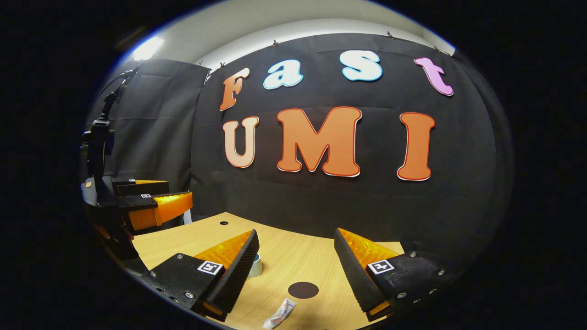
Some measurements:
depth diff the spot at pixel (236, 164) - the spot at pixel (301, 57): 21.0 centimeters
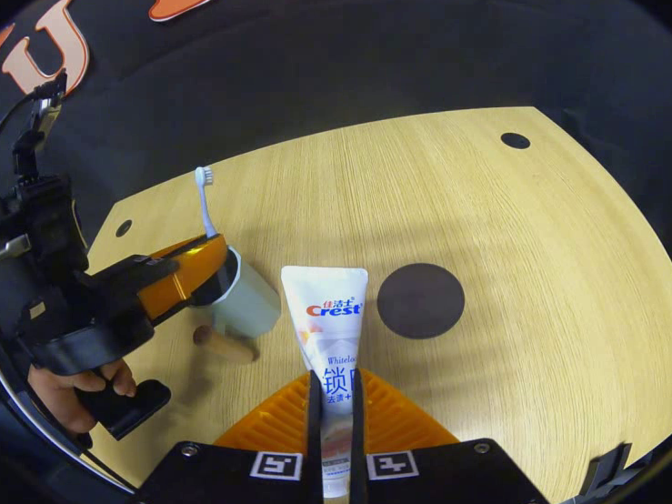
depth diff the grey-green cup at (249, 307) - the white toothpaste tube at (326, 317): 13.6 centimeters
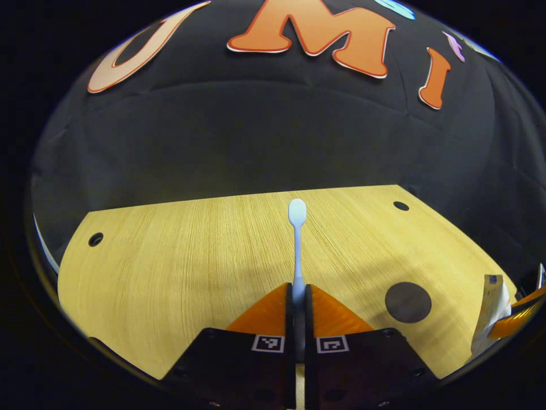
depth diff the spot at pixel (363, 192) - the wooden desktop at (178, 273): 26.4 centimeters
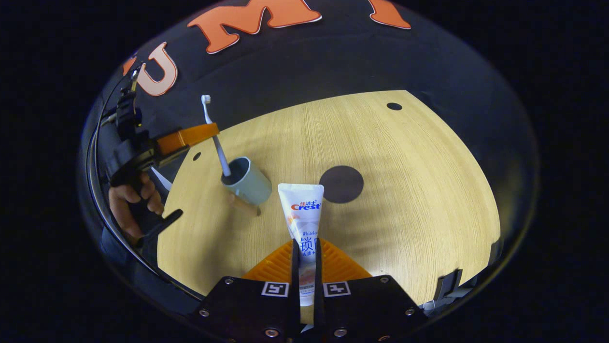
depth diff the dark round coaster at (341, 184) - the white toothpaste tube at (301, 210): 17.7 centimeters
